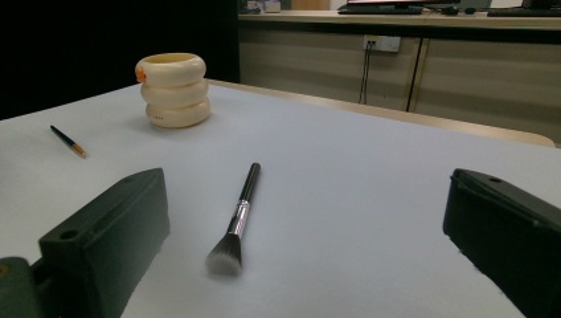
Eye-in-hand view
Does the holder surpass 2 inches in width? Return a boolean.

true

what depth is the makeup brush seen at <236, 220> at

9.9 inches

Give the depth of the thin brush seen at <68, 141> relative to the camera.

15.8 inches

